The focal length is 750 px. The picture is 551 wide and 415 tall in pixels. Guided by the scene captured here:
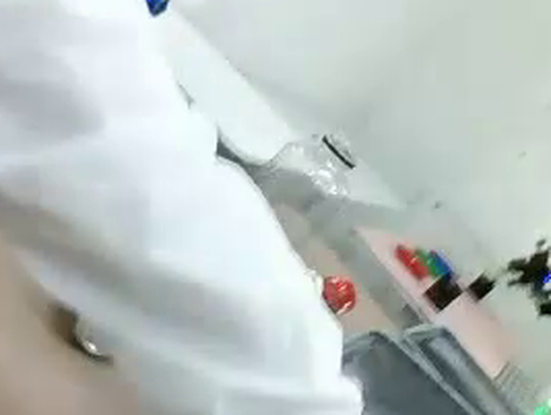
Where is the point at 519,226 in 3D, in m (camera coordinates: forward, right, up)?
(3.713, 1.249, -0.068)

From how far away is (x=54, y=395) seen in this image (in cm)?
47.8

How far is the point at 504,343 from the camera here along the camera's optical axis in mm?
2650

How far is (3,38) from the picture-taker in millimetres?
290

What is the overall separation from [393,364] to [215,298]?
1.808 ft

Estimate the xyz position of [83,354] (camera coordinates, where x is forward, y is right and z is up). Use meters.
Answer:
(0.539, -0.143, -0.108)

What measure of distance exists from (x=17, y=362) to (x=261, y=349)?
228 millimetres

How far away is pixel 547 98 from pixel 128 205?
370.7 cm

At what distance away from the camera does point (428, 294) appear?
7.680ft

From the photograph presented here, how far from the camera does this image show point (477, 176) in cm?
381.3

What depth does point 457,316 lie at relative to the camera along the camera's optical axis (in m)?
2.40

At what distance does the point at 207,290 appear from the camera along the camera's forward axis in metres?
0.31

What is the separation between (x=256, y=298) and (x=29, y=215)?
0.10 metres

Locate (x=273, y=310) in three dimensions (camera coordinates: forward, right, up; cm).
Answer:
(32.4, -0.1, -4.5)

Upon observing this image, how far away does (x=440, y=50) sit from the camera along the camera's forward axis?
3938 mm

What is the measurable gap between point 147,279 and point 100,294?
27 millimetres

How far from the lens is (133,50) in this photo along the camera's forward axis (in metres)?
0.32

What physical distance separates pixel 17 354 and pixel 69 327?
0.237 feet
